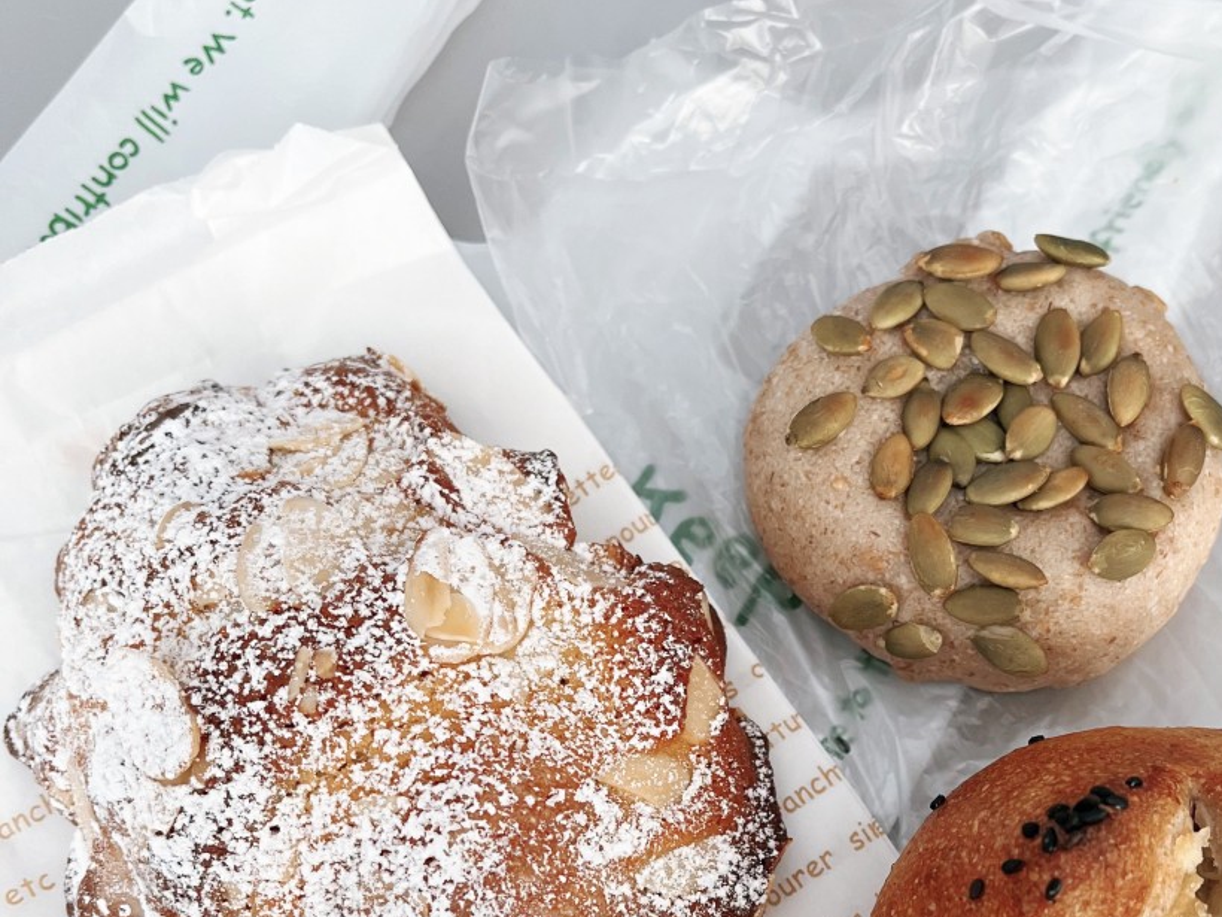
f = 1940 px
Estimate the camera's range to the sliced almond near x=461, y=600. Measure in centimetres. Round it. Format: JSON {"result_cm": 30}
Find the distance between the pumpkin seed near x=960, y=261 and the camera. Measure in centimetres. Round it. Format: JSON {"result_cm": 34}
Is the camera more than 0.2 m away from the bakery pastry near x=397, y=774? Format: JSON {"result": true}
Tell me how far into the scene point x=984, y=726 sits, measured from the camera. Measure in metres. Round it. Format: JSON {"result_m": 0.37}
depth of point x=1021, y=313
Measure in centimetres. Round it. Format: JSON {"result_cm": 34}
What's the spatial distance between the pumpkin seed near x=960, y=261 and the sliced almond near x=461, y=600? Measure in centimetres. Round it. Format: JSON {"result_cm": 11}
